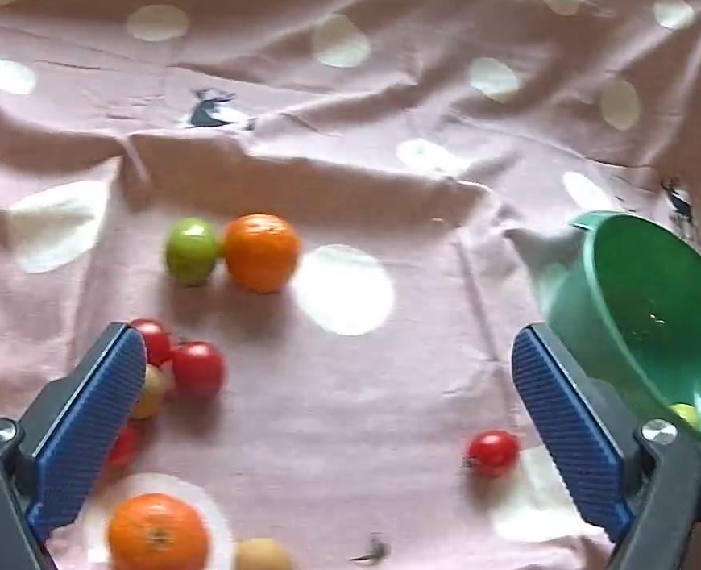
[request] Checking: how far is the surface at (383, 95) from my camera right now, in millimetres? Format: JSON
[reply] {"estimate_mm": 459}
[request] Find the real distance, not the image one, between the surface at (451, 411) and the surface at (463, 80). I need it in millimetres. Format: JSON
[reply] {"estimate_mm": 401}
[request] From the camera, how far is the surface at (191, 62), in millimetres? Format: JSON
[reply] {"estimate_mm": 412}
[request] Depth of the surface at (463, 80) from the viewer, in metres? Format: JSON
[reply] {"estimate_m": 0.527}
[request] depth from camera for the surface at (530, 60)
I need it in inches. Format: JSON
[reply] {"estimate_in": 22.1}
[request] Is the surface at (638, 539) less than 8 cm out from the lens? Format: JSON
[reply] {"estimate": true}
